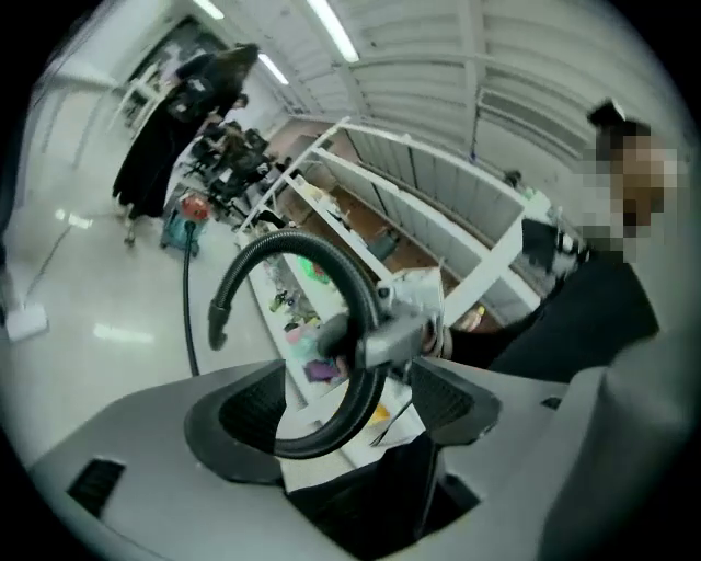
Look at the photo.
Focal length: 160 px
The distance of the surface at 374,139 from the surface at 294,209 is about five feet.
Of the surface at 300,426 and the surface at 388,153, the camera is closer to the surface at 300,426.
Of the surface at 374,139 and the surface at 294,209, the one nearer the lens is the surface at 374,139.
Of the surface at 345,214 and the surface at 383,254, nearest the camera position is the surface at 383,254.
The camera sees the surface at 227,193 at a depth of six feet.
